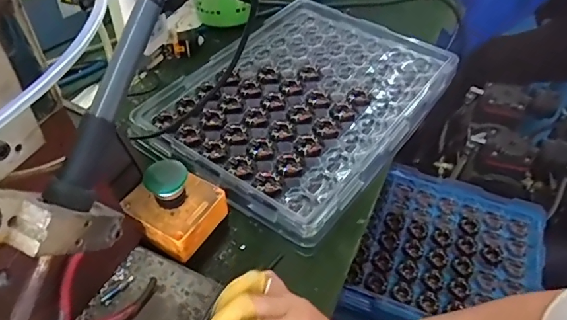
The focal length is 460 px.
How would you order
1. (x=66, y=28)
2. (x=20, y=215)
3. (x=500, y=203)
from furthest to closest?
(x=500, y=203)
(x=66, y=28)
(x=20, y=215)

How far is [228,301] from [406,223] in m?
0.485

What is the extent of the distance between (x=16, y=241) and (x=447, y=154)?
1.020 metres

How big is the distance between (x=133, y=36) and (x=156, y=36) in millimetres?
424

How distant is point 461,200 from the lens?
80.8 centimetres

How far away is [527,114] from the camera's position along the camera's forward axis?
977 millimetres

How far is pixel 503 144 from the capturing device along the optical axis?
0.863m

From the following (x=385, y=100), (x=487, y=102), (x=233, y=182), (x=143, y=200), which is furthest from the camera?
(x=487, y=102)

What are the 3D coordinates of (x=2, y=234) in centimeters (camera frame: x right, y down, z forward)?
(-12.0, 3.2, 19.2)

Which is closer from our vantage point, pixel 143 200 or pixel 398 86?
pixel 143 200

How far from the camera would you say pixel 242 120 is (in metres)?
0.560

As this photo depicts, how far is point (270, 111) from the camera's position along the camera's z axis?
1.878 feet

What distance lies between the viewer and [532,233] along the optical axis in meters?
0.763

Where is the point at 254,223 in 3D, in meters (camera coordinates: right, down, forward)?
(-0.031, 0.067, 0.491)

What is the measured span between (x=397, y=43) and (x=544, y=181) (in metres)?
0.589

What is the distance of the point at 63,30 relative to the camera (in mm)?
703

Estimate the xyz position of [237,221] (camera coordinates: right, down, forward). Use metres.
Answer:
(-0.049, 0.066, 0.493)

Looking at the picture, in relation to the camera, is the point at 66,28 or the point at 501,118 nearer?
the point at 66,28

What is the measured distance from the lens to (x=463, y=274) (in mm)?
705

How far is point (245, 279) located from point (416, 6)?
694 millimetres

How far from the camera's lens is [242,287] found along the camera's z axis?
35.1 centimetres

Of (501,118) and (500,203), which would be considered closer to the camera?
(500,203)

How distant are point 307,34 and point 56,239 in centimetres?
56.8
